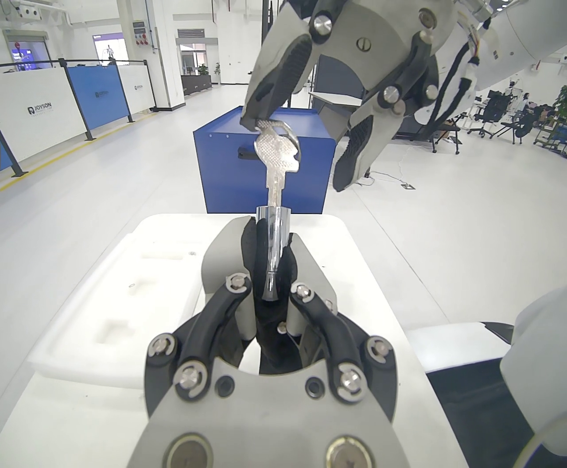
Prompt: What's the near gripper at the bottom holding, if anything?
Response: It's holding a shiny metal piece upright between its fingertips.

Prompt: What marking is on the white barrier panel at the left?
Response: It has a small dark logo with lettering printed on it.

Prompt: Work out which of the lock at <273, 252> and the blue box at <231, 177> is closer to the camera. Reply in plain English.
Response: The closer one is the lock.

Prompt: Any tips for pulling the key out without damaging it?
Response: Grip it by the flat head and pull straight up in line with the blade, without twisting or bending it sideways.

